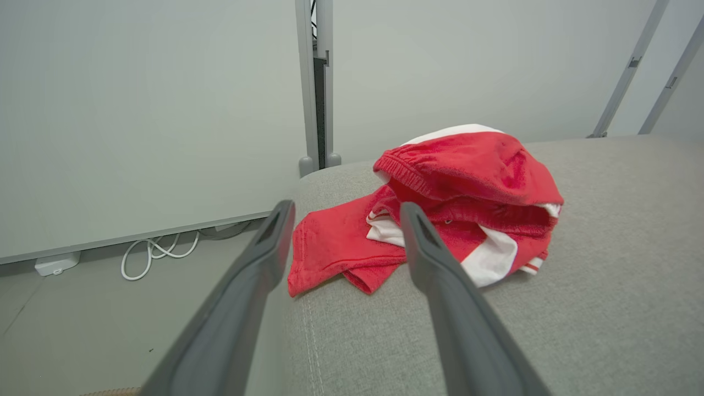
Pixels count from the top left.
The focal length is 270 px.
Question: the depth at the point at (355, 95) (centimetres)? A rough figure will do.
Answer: 67 cm.

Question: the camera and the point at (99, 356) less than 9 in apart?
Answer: No.

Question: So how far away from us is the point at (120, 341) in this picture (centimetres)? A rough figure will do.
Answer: 55 cm.

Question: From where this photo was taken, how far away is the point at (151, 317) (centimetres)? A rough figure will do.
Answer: 60 cm.

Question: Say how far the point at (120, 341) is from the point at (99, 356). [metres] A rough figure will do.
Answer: 0.04 m.

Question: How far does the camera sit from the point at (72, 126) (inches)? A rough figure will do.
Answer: 21 in.

